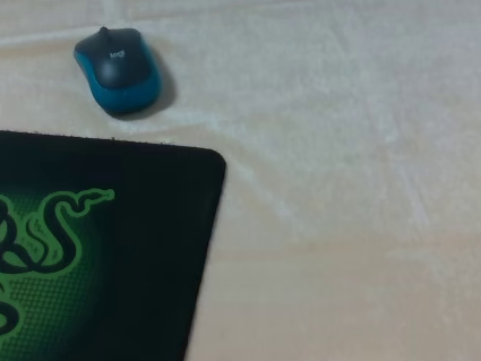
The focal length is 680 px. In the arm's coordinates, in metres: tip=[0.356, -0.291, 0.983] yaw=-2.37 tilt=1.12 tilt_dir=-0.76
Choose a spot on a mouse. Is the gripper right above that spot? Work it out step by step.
Mouse: pixel (116, 59)
Where the gripper would land: below the image
Error right in the image ≈ -0.092 m
Error up in the image ≈ 0.338 m
Image right, in the arm's axes = (cos(yaw), sin(yaw)) = (cos(-2.37), sin(-2.37)) = (-0.717, -0.697)
Image up, in the arm's axes = (-sin(yaw), cos(yaw)) = (0.697, -0.717)
Move = error right * image right + error up * image up = -0.092 * (-0.717, -0.697) + 0.338 * (0.697, -0.717) = (0.302, -0.178) m
New position = tip + move = (0.356, -0.291) + (0.302, -0.178) = (0.658, -0.469) m
Length of the move = sqrt(0.302^2 + (-0.178)^2) = 0.351 m
Lined up (within 0.02 m)? 0.351 >= 0.02, so no
